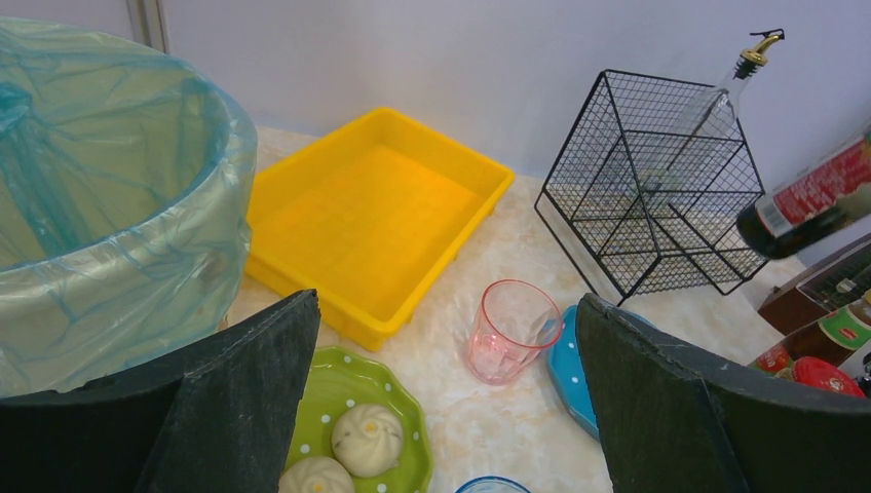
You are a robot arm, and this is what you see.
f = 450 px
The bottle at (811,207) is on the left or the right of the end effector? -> For the bottle at (811,207), it's right.
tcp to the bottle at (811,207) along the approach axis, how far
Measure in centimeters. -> 20.6 centimetres or so.
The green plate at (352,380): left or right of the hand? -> Left, no doubt.
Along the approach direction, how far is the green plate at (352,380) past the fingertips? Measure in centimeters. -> That'd be 9.3 centimetres.
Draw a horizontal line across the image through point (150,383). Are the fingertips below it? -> No.
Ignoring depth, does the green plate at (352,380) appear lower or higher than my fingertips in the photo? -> The green plate at (352,380) is lower in the photo.
